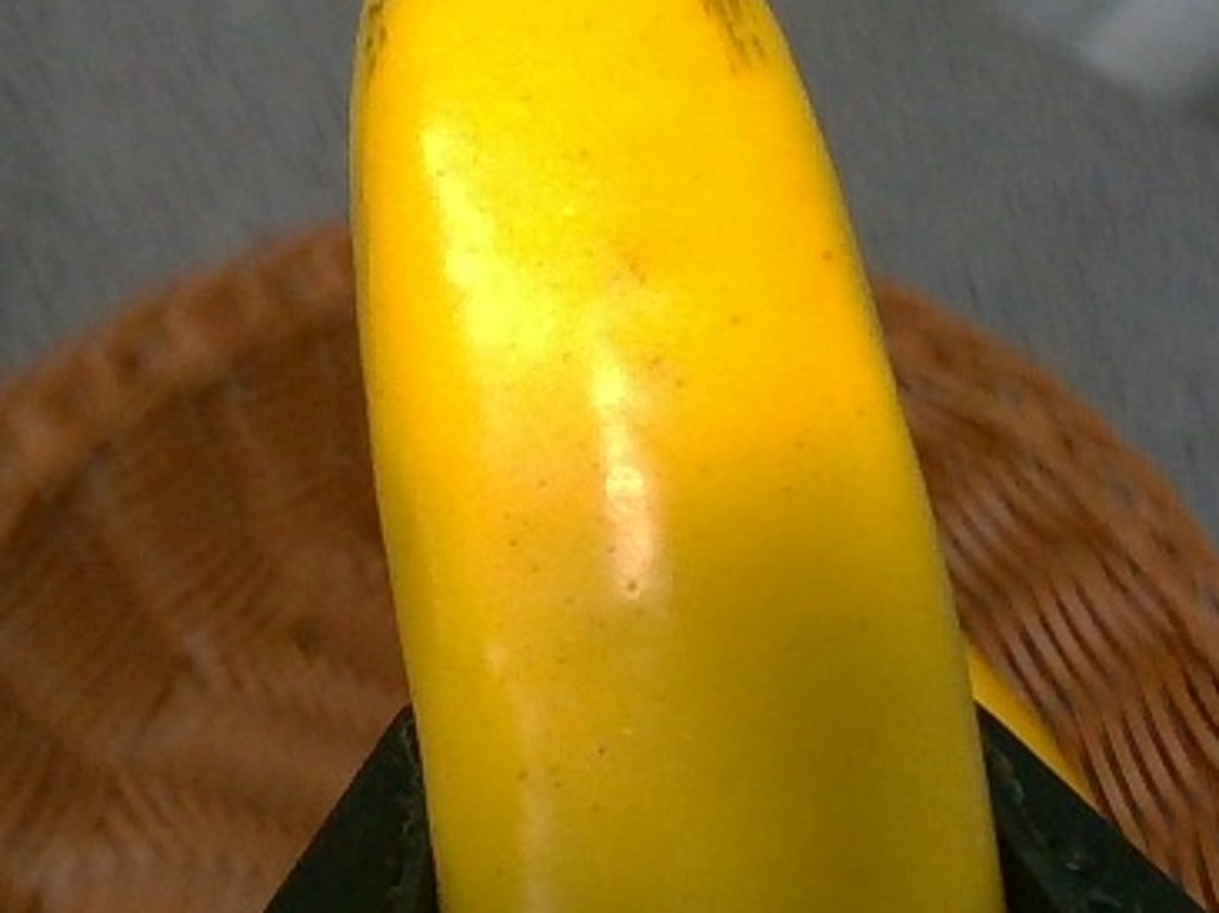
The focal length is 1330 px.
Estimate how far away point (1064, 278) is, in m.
0.36
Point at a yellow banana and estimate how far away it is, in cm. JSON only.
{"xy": [654, 584], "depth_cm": 7.4}
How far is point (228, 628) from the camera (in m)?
0.24
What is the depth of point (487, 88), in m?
0.08
